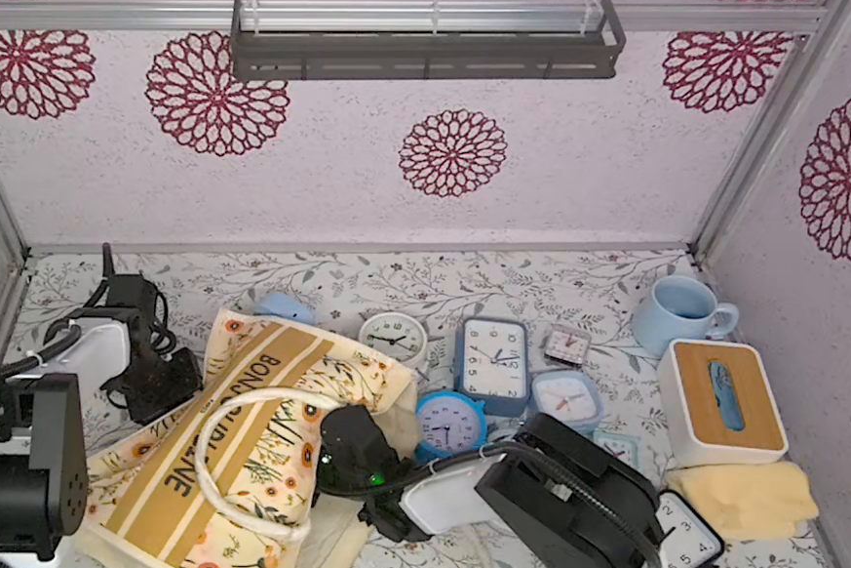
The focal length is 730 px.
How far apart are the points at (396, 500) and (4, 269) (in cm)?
85.8
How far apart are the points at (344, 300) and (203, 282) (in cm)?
23.6
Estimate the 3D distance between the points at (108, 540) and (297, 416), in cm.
24.5
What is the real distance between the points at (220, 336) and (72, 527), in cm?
44.7
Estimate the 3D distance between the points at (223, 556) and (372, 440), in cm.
20.0
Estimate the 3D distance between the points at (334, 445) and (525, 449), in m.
0.229
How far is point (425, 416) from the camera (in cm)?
99.9
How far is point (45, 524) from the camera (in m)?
0.546
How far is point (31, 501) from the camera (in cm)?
54.1
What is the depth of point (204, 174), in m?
1.158
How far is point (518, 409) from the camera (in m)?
1.013
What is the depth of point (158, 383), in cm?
87.5
